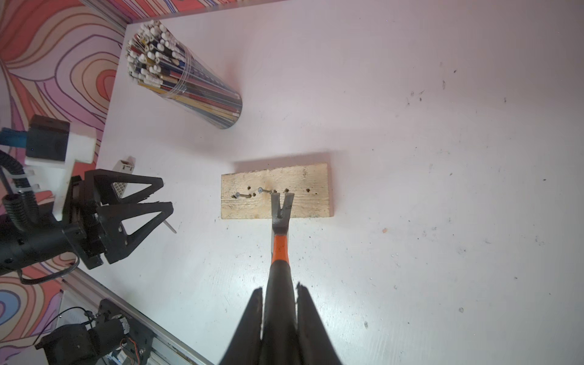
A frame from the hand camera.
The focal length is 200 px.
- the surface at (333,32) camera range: 376 millimeters
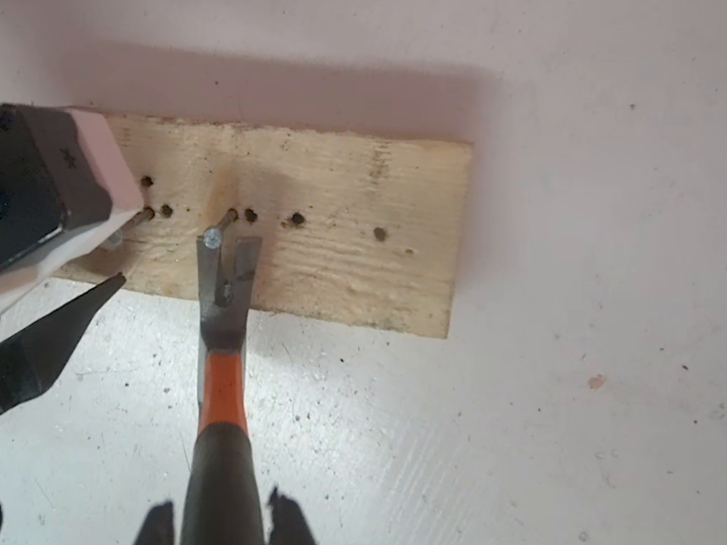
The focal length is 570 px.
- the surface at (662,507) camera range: 326 millimeters
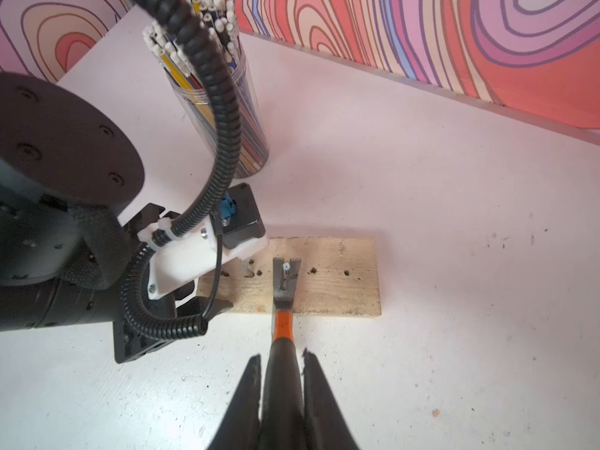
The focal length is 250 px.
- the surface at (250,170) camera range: 363 millimeters
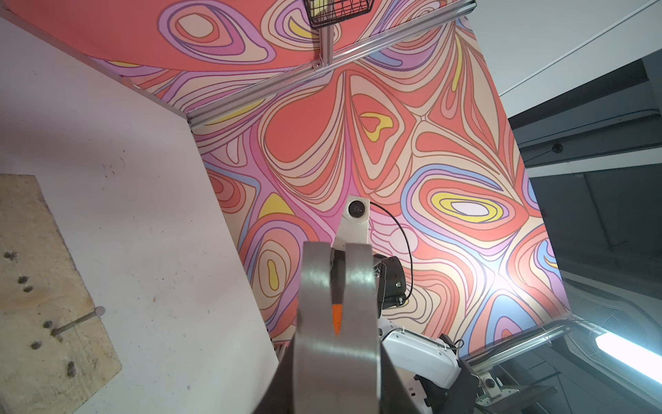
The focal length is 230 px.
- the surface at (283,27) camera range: 553 millimeters
